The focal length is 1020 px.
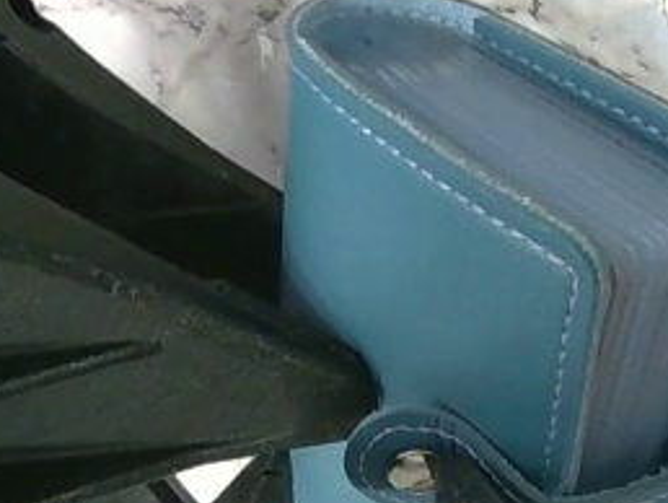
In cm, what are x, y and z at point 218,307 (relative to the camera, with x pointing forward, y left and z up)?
(15.2, 1.7, -0.8)

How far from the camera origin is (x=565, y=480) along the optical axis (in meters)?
0.127

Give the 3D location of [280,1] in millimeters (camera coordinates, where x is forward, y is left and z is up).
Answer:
(198, 10, 47)

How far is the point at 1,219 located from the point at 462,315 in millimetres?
64

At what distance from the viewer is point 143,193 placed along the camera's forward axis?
0.182 m

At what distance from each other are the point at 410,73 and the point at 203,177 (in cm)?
5.0

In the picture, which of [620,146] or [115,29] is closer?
[620,146]

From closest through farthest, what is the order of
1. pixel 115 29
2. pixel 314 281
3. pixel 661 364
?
pixel 661 364, pixel 314 281, pixel 115 29

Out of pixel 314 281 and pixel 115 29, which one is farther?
pixel 115 29

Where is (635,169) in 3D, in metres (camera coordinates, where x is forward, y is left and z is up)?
(0.125, -0.038, 0.010)

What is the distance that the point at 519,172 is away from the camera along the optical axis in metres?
0.124

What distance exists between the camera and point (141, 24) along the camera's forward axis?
0.250 meters

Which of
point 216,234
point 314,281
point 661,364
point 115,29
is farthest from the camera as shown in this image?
point 115,29

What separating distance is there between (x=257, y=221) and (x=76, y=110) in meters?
0.035

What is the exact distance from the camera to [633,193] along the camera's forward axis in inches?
4.78

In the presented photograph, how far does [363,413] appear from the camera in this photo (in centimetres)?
15.7

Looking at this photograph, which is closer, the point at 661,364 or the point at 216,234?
the point at 661,364

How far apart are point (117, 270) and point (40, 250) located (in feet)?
0.036

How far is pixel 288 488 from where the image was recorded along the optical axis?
0.442ft

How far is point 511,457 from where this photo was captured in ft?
0.433

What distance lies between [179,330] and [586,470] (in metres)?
0.062

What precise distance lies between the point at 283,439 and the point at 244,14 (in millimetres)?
91

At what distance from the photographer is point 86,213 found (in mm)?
185
